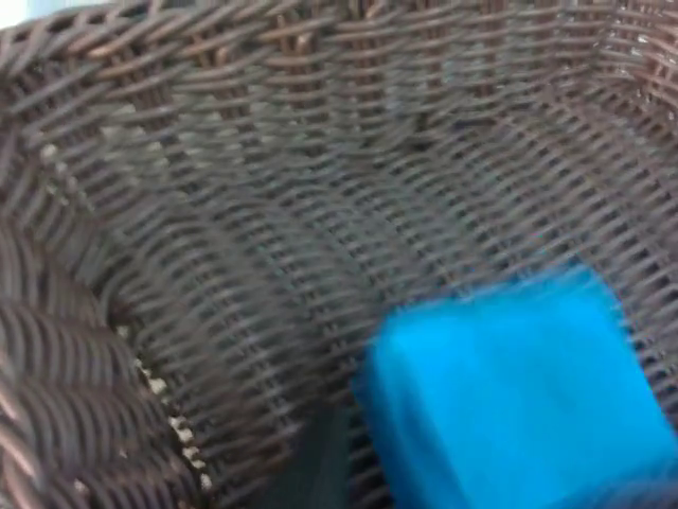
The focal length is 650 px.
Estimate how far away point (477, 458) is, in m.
0.121
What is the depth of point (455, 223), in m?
0.211
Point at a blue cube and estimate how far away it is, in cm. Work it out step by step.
Pixel: (519, 398)
Edge pixels: (373, 438), (642, 372)
Size in the image = √((642 - 373)² + (438 - 372)²) = 277 px
Actual size ≈ 5.8 cm
Depth = focal length × actual size / size in the image = 650 × 5.8 / 277 = 13.6 cm
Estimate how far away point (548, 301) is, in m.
0.137
